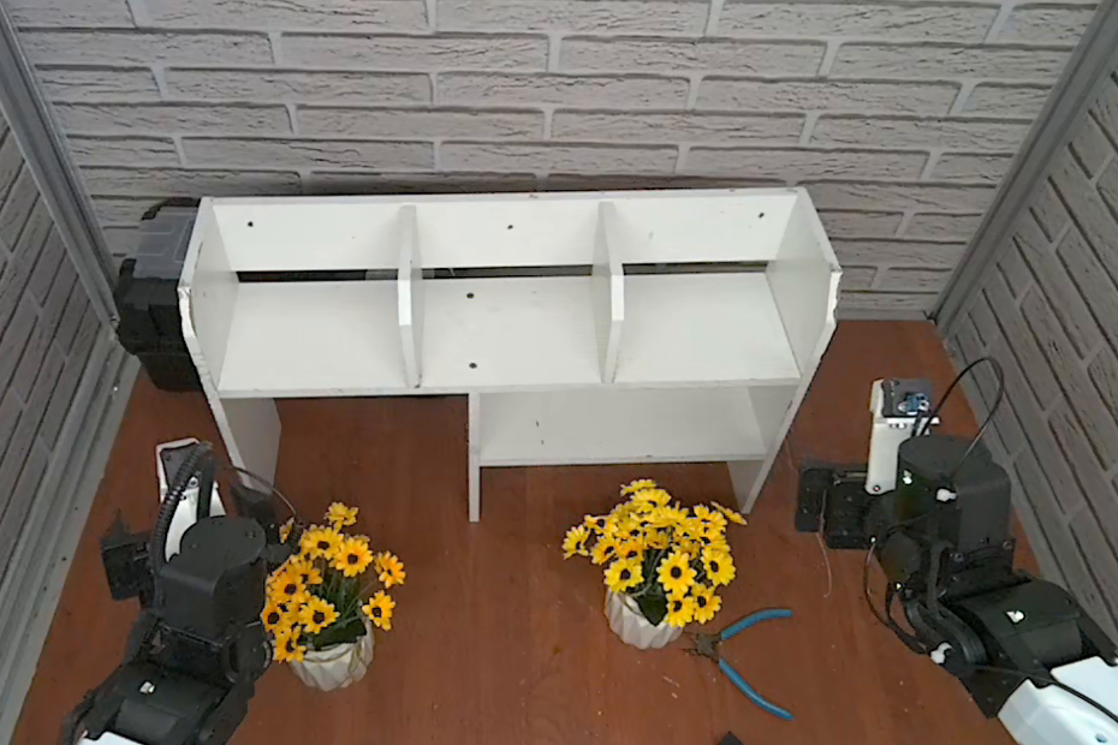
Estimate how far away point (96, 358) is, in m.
1.245
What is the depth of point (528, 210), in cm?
83.2
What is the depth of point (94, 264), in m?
1.169
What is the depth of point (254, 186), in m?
1.130
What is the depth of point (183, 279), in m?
0.754
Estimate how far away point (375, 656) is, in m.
0.912
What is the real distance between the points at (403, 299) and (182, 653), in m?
0.334
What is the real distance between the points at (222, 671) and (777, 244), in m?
0.652
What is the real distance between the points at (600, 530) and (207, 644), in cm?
39.6
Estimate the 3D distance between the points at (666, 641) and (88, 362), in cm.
86.3
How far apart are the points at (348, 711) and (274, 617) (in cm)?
17.1
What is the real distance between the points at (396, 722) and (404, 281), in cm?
44.4
